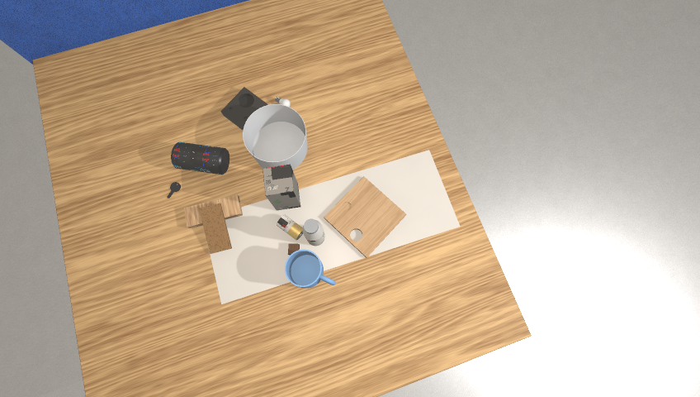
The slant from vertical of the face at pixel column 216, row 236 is 76°.
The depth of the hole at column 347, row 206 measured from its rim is 0.3 cm.
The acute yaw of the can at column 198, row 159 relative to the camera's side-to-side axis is 8°.
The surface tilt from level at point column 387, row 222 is 0°.
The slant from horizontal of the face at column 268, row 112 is 87°.
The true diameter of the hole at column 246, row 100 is 4.2 cm.
